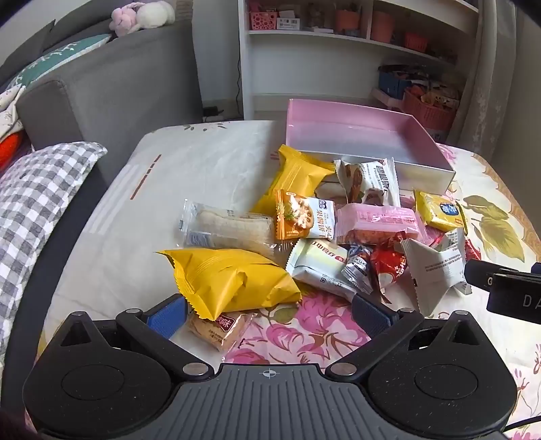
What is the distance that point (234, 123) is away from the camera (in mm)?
445

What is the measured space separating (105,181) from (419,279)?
1.844 ft

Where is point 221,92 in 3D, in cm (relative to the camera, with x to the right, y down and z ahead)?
(-23.7, -68.6, 106.6)

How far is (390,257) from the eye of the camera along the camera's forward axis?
0.724ft

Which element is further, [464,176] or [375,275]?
[464,176]

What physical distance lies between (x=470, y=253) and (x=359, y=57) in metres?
1.174

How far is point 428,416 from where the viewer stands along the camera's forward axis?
1.42 inches

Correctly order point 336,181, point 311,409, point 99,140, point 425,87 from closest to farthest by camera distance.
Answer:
point 311,409 → point 336,181 → point 99,140 → point 425,87

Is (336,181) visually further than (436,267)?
Yes

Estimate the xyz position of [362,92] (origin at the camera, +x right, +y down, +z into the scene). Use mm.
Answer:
(483, -742, 1108)

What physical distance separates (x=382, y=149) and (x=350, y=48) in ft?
3.053

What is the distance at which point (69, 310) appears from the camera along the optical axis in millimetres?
209

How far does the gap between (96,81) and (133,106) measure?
158 mm

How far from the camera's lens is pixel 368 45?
89.8cm

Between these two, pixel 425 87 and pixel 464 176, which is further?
pixel 425 87

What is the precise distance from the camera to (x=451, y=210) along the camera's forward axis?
10.65 inches

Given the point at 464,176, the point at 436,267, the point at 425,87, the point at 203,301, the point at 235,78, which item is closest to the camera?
the point at 203,301

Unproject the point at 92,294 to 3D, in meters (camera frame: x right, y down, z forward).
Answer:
(-0.198, 0.067, 0.225)

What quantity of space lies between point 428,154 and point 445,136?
0.757m

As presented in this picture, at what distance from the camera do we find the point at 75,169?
0.305 m

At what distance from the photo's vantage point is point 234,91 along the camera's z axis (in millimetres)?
1074

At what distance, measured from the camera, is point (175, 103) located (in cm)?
75.1

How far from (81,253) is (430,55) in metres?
1.343
